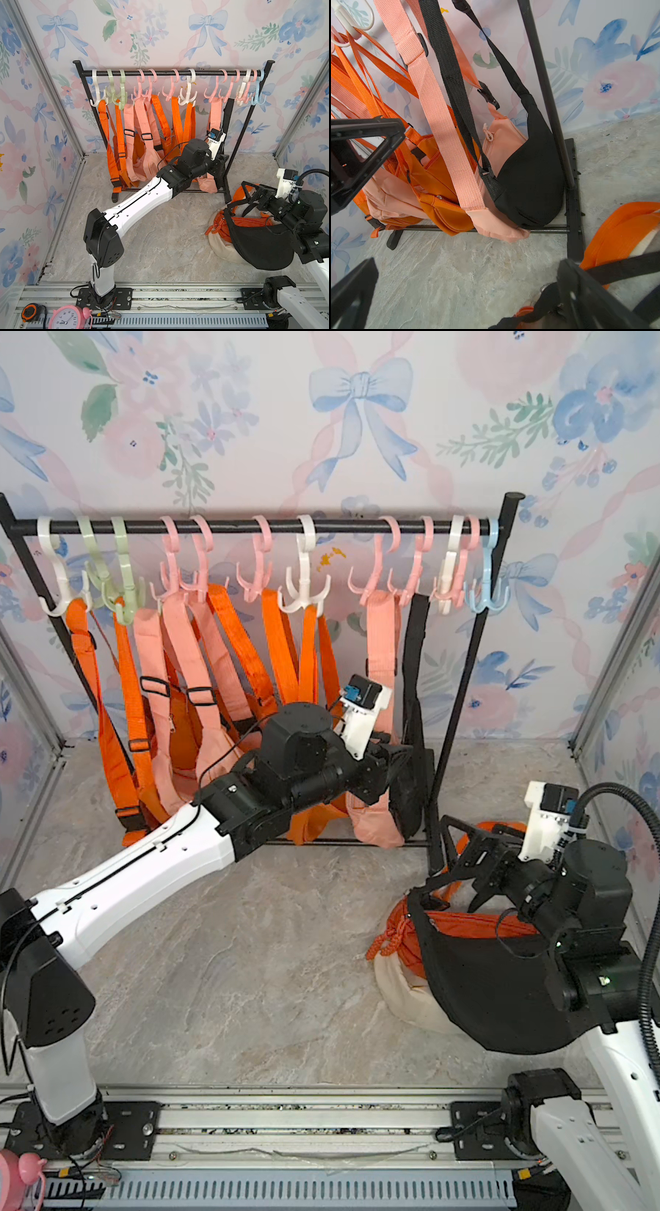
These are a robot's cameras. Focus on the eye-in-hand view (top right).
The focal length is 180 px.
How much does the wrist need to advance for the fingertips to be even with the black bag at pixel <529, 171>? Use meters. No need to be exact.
0.29 meters
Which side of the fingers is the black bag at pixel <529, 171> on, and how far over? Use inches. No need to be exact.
5 inches right
